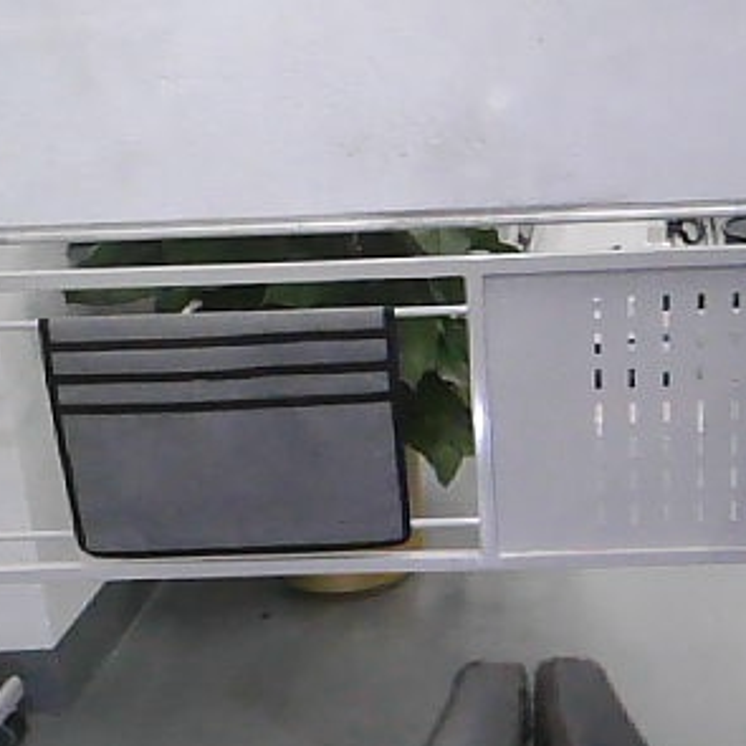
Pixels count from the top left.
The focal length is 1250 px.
Estimate how far from the lens the whiteboard stand seen at (x=686, y=393) is. Answer in m. Reply in plain English.
1.42 meters, roughly.
Estimate how far from the lens the grey pocket organiser is. Answer in m. Reply in plain English.
1.43 meters, roughly.
What's the grey pocket organiser's width? Answer in m. Reply in plain English.
Around 0.39 meters across.
